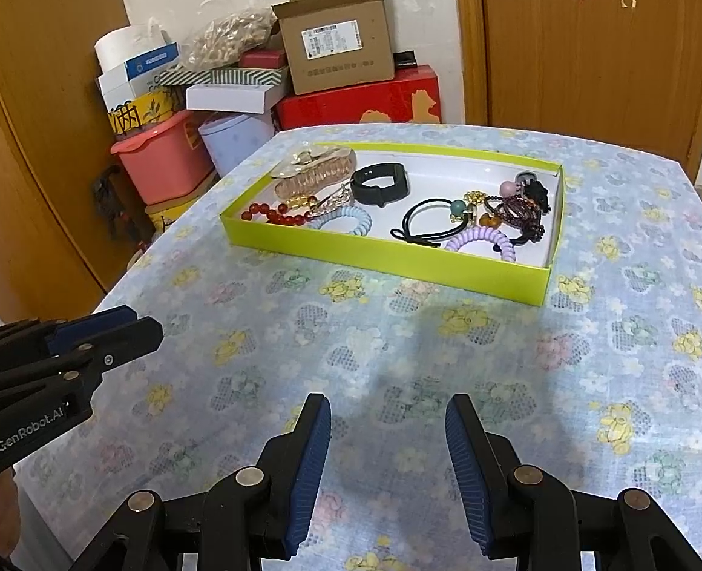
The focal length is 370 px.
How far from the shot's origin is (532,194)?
0.939 feet

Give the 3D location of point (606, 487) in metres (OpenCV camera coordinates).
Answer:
(0.123, 0.097, 0.130)

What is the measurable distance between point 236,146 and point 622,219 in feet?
2.649

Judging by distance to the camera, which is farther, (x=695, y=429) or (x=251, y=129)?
(x=251, y=129)

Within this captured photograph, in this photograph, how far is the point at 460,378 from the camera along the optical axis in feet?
0.645

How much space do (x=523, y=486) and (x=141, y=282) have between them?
37.5 cm

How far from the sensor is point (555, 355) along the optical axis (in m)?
0.191

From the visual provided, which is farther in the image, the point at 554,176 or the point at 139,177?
the point at 139,177

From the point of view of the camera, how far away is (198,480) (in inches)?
7.09

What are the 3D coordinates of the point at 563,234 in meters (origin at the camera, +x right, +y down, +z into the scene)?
(0.170, -0.044, 0.264)

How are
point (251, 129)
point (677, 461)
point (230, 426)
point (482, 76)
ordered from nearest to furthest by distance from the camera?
point (677, 461), point (230, 426), point (251, 129), point (482, 76)

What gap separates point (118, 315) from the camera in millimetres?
187

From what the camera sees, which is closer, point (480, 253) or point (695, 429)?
point (695, 429)

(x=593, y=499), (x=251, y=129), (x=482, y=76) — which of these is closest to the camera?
(x=593, y=499)

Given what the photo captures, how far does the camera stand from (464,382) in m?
0.193

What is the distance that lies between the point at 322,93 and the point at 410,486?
0.866m

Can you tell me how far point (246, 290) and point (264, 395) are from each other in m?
0.103

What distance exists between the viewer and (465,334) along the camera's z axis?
0.711 ft

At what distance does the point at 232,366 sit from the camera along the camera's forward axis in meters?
0.237

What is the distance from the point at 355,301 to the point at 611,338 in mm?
172

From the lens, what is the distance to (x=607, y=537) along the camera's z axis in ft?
0.172

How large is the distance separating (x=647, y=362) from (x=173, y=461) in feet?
0.973

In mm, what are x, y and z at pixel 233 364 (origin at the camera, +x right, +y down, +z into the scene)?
(-80, 52, 238)
